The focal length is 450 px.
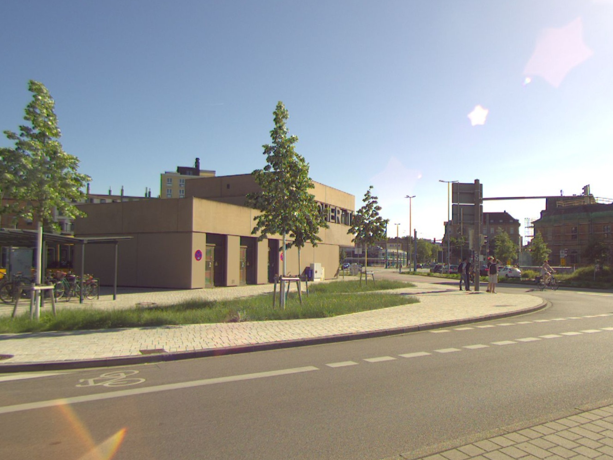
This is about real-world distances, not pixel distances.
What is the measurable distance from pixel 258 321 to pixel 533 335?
599 centimetres

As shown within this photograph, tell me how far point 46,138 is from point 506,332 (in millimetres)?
11810

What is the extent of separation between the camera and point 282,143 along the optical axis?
1406 cm

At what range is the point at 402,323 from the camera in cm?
983

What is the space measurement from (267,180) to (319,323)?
18.6ft

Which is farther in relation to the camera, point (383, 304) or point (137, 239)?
point (137, 239)

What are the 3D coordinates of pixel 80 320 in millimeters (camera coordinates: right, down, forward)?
(-5363, 2077, 11102)

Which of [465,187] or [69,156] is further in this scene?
[465,187]

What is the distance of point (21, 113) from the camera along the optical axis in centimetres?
1171

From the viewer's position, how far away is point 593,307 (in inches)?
543

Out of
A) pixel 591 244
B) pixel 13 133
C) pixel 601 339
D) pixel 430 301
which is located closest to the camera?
pixel 601 339

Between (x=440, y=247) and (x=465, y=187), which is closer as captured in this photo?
(x=465, y=187)

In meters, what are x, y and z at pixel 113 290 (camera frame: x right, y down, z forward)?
(-8.90, 2.70, 21.61)

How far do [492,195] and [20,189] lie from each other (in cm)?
2306

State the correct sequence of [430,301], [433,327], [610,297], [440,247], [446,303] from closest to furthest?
[433,327]
[446,303]
[430,301]
[610,297]
[440,247]

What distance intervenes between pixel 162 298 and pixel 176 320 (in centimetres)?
655

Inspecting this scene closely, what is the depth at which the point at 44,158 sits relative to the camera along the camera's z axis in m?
12.2

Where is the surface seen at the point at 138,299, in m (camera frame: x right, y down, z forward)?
(-6.55, 2.64, 18.17)

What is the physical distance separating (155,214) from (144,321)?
14.6 m

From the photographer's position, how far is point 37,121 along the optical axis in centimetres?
1193

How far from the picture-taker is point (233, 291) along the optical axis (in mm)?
21945

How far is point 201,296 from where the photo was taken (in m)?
18.5

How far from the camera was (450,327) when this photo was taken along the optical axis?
9875 mm
